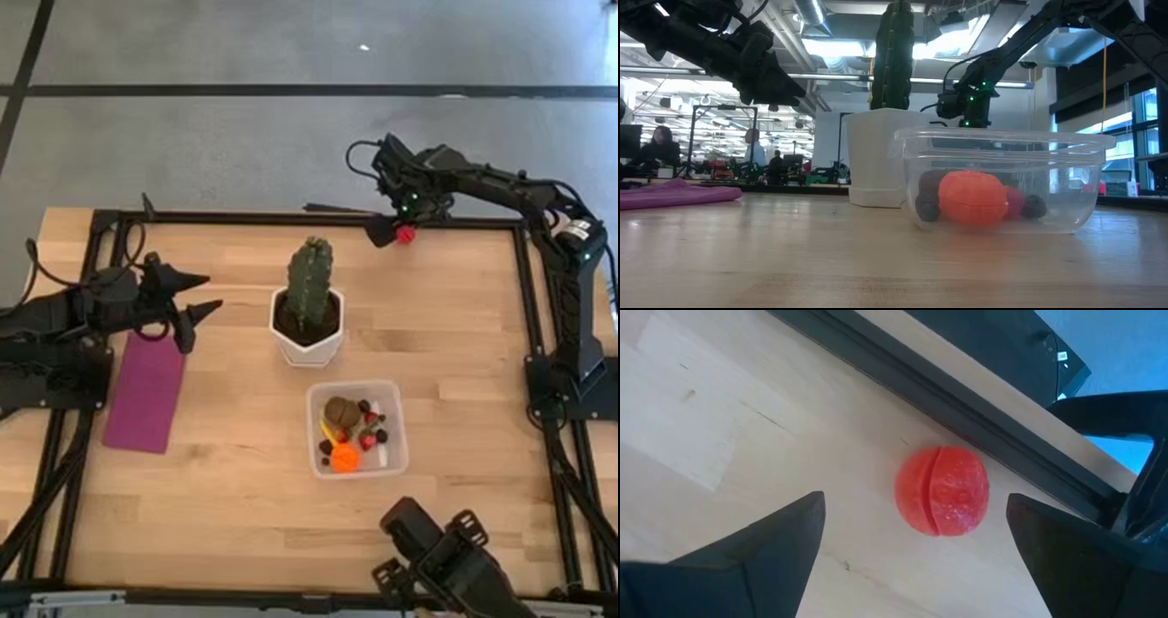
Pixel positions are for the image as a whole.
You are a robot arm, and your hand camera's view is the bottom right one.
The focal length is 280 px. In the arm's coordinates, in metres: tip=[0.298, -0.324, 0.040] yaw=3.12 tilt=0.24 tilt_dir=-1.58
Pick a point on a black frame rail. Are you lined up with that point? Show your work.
Black frame rail: pixel (963, 404)
Going straight down, the gripper lands at: (918, 503)
Error right in the image ≈ 0.021 m
Error up in the image ≈ 0.043 m
Image right, in the arm's axes = (cos(yaw), sin(yaw)) = (cos(3.12), sin(3.12)) = (-1.000, 0.022)
Image up, in the arm's axes = (-sin(yaw), cos(yaw)) = (-0.022, -1.000)
Move = error right · image right + error up · image up = 0.021 · (-1.000, 0.022) + 0.043 · (-0.022, -1.000) = (-0.022, -0.043) m
Target = tip + move = (0.298, -0.324) + (-0.022, -0.043) = (0.276, -0.367) m
Distance to move = √((-0.022)² + (-0.043)²) = 0.048 m
Lined up (within 0.02 m)? 0.048 ≥ 0.02, so no
